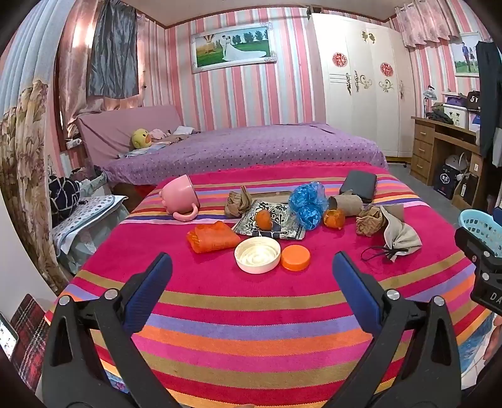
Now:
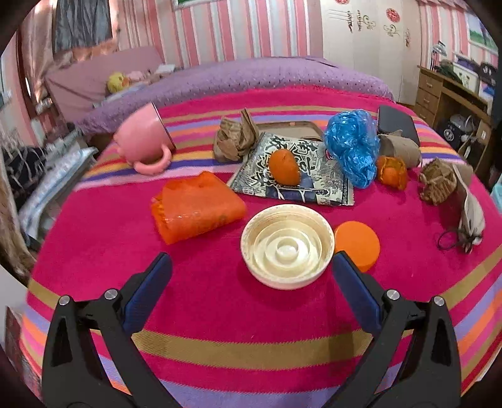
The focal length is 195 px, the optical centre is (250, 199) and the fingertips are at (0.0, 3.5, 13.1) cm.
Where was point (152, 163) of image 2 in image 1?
[185, 214]
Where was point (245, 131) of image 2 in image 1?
[243, 199]
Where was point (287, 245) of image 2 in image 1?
[258, 256]
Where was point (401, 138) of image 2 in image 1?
[347, 196]
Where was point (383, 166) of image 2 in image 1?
[326, 215]
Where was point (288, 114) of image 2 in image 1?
[276, 186]
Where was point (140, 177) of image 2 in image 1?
[176, 221]
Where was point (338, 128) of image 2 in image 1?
[295, 196]
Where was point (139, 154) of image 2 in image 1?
[177, 207]
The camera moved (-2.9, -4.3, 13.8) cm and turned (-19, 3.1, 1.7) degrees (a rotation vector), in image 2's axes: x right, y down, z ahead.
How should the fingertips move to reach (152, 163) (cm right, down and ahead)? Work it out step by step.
Same point in image 1: (185, 214)
Lens distortion: too large to triangulate
Depth ≈ 24.0 cm
Right of the camera ≈ -13.5 cm
Down from the camera ≈ -4.9 cm
Offset = (right, down, depth) - fingertips = (-13.5, -4.9, 24.0) - (0.0, 3.5, 13.1) = (-13.5, -8.4, 10.9) cm
Is that point where the fingertips would close? no
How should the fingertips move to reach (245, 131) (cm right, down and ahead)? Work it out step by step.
Same point in image 1: (243, 199)
Lens distortion: too large to triangulate
Depth ≈ 19.5 cm
Right of the camera ≈ -0.6 cm
Down from the camera ≈ -7.2 cm
Offset = (right, down, depth) - fingertips = (-0.6, -7.2, 19.5) - (0.0, 3.5, 13.1) = (-0.6, -10.7, 6.4) cm
Is that point where the fingertips would close? no
